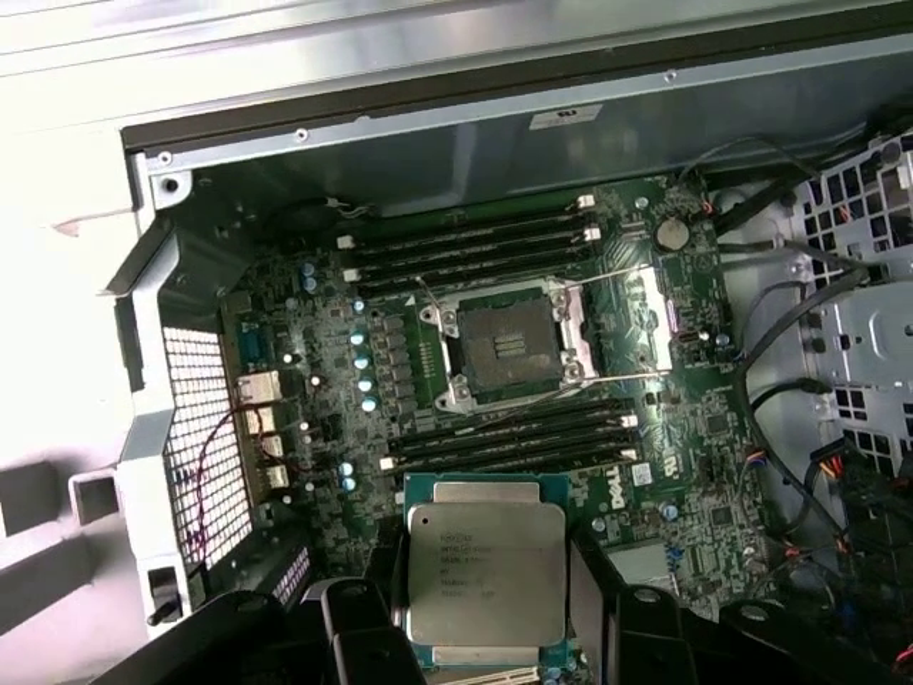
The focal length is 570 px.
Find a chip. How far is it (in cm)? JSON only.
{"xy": [508, 343], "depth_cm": 35.0}
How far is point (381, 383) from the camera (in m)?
0.350
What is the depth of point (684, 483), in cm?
35.5
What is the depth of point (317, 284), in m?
0.350
